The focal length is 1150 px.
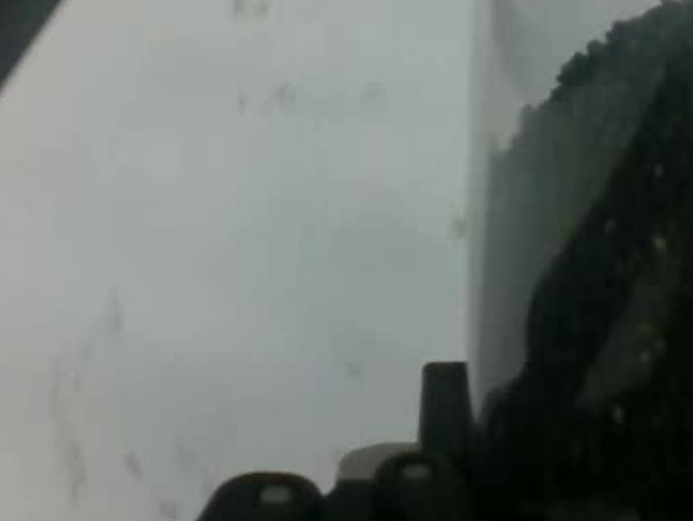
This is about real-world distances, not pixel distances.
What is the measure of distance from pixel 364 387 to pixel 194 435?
4.2 cm

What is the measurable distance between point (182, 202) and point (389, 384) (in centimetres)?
8.5

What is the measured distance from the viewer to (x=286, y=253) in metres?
0.32

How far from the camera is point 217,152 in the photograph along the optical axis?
1.120ft

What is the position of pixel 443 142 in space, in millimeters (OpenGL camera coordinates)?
(28, 35, -336)

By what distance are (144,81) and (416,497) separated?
258 mm

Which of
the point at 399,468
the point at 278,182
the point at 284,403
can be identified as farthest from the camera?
the point at 278,182

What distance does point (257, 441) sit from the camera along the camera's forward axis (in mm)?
281

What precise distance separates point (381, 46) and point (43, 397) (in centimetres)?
14.9

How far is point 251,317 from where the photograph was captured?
0.997ft

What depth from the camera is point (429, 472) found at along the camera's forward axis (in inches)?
5.33

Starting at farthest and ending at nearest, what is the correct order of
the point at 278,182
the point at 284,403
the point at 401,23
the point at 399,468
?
the point at 401,23 > the point at 278,182 > the point at 284,403 > the point at 399,468

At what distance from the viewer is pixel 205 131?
34.7 cm

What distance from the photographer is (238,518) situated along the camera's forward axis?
0.13 meters

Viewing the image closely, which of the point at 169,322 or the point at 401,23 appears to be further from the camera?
the point at 401,23

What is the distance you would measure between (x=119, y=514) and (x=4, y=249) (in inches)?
3.52

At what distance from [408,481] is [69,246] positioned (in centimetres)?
21.0

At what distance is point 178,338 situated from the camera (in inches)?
11.89

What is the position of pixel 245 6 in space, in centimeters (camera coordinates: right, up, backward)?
(-3.3, 8.3, -38.1)

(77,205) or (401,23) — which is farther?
(401,23)

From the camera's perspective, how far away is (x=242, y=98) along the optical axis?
1.164 ft

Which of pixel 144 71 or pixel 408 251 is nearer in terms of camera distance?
pixel 408 251

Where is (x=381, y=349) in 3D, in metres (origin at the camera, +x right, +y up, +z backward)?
(0.009, -0.023, -0.294)
